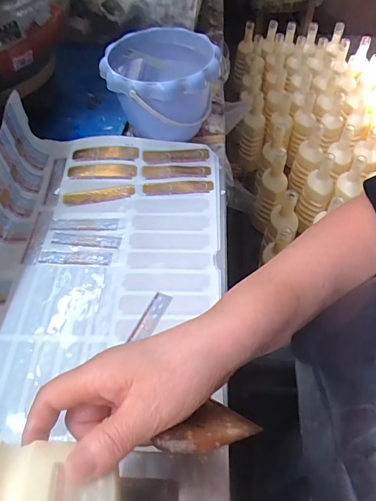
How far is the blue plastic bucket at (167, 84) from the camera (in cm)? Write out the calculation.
Edges: (99, 71), (220, 71)
Actual size ≈ 16.9 cm
Apparent size = 220 - 99 = 121 px
Focal length ≈ 390 px
Distance from the camera = focal length × actual size / apparent size = 390 × 16.9 / 121 = 54.5 cm
